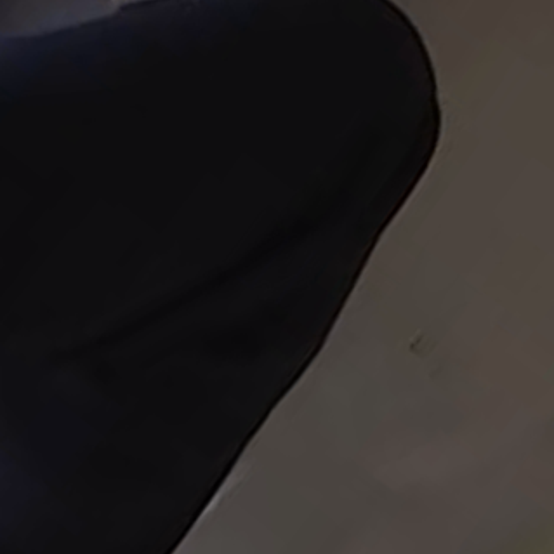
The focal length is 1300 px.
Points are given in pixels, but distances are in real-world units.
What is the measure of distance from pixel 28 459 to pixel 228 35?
0.242m

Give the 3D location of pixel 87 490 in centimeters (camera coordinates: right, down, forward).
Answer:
(-9.7, 10.9, 66.6)

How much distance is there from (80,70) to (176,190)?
0.262 ft

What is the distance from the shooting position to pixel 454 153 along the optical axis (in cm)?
132.5

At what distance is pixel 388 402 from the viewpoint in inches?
47.79

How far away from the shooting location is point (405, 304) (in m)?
1.273

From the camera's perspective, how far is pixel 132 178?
0.681 metres

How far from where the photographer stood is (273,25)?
2.225ft

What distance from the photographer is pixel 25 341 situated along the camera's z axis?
659mm

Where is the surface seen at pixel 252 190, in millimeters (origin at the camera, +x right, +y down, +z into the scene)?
(-13, -45, 681)

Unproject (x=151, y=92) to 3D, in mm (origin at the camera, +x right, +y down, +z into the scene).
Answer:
(-65, -96, 684)

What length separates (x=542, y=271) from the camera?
1.286 metres

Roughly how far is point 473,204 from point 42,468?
0.743 metres

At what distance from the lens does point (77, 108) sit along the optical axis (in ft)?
2.234

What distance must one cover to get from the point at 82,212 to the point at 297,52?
139 millimetres

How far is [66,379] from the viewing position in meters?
0.659
